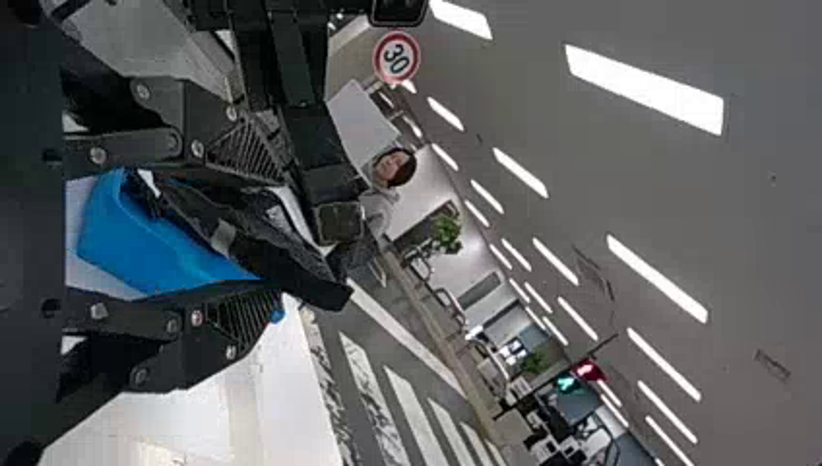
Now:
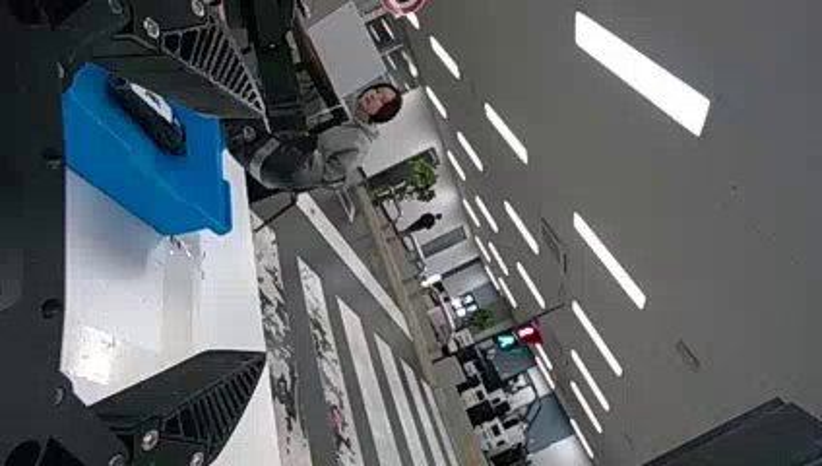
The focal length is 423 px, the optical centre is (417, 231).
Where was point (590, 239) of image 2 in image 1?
[631, 260]
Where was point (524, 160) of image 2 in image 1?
[544, 194]
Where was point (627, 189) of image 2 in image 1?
[657, 202]
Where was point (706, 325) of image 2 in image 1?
[784, 328]
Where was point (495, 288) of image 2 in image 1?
[541, 328]
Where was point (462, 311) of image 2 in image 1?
[512, 359]
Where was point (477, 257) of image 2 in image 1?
[516, 300]
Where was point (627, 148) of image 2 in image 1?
[647, 162]
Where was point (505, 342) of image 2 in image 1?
[565, 384]
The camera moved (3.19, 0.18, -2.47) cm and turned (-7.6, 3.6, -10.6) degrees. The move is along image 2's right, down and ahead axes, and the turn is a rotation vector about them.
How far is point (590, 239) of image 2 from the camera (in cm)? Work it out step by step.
Same point in image 1: (631, 260)
Lens distortion: small
Without the rotation = (631, 260) rotated by (7.6, -3.6, 10.6) degrees = (594, 239)
Shift in x = 594 - 590 = 4 px, too small to triangulate
Depth ≈ 462.8 cm
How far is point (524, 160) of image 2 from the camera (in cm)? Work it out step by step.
Same point in image 1: (544, 194)
Lens distortion: small
Without the rotation = (544, 194) rotated by (7.6, -3.6, 10.6) degrees = (527, 160)
Shift in x = 527 - 524 = 3 px, too small to triangulate
Depth ≈ 556.4 cm
